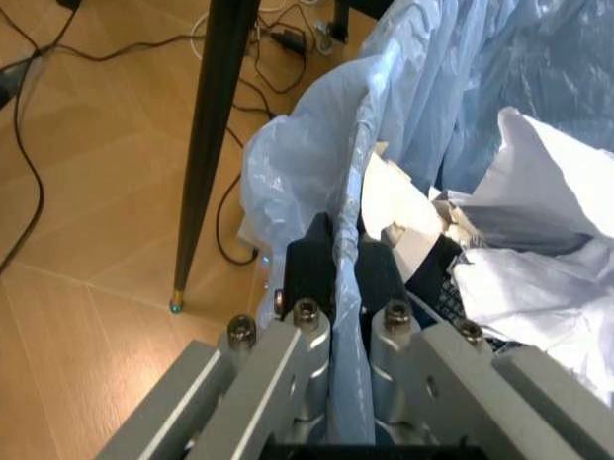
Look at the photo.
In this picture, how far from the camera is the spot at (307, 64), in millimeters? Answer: about 1301 mm
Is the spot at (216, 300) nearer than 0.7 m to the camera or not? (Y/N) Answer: N
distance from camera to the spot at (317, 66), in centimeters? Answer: about 131.6 cm
